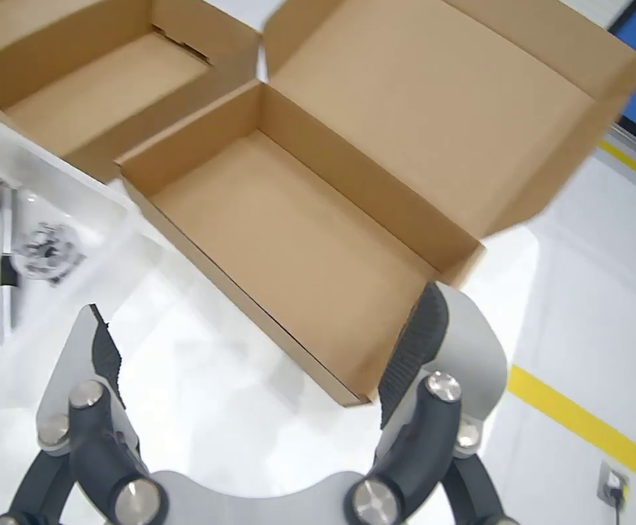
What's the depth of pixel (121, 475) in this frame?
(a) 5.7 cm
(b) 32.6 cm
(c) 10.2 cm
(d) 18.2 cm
(a) 5.7 cm

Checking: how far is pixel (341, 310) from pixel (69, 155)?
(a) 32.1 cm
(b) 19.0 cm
(a) 32.1 cm

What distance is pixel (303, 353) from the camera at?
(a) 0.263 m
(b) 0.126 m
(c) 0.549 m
(a) 0.263 m

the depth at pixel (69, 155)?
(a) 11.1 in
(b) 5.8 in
(a) 11.1 in

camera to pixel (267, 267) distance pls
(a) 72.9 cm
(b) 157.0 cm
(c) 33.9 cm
(c) 33.9 cm

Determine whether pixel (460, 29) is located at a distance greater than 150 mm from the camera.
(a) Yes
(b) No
(a) Yes

